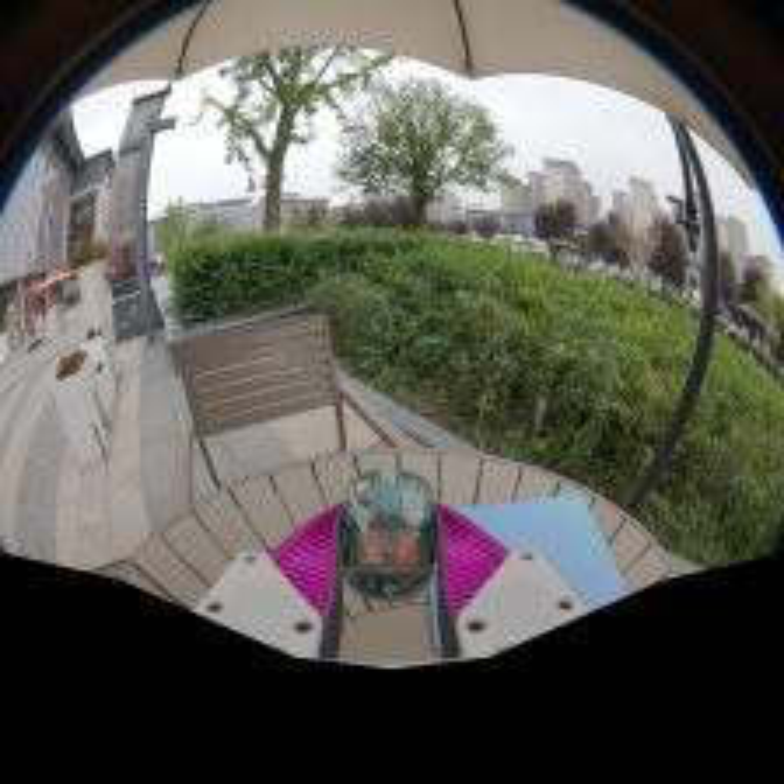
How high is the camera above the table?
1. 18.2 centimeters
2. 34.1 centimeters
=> 2
